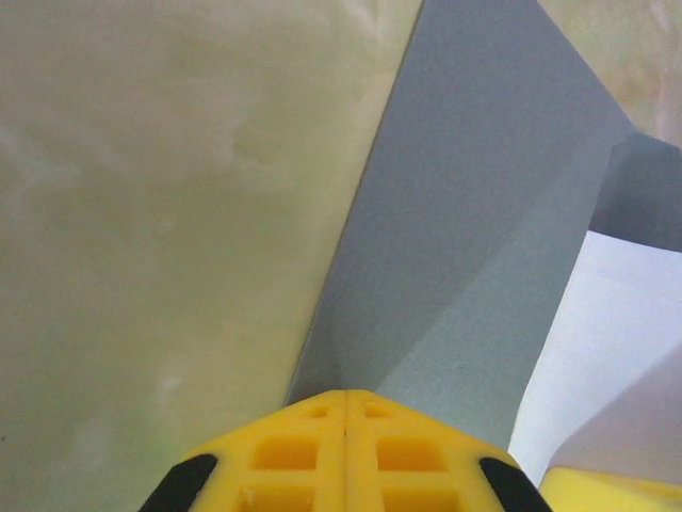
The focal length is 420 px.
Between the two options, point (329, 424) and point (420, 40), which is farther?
point (420, 40)

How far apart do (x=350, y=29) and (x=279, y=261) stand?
0.050 m

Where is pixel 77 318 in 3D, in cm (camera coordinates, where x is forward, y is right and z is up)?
(6.4, -4.1, -1.0)

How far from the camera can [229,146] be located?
0.244 feet

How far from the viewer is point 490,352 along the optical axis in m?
0.125

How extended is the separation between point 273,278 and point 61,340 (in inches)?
1.42

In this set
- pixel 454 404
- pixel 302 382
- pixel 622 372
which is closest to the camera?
pixel 302 382

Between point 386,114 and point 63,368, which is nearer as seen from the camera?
point 63,368

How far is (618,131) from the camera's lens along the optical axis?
157 mm

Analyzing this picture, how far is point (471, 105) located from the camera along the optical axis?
0.108m

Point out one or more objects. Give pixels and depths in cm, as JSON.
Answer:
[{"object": "letter", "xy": [613, 331], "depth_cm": 14.4}]

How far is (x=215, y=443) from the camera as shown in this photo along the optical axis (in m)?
0.068

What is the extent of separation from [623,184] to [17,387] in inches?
7.46

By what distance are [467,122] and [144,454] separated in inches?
4.04

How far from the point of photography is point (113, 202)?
0.065m

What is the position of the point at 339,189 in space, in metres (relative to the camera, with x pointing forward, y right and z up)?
(0.089, 0.000, 0.014)

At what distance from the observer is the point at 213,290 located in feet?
0.249

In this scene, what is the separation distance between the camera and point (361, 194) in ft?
0.301
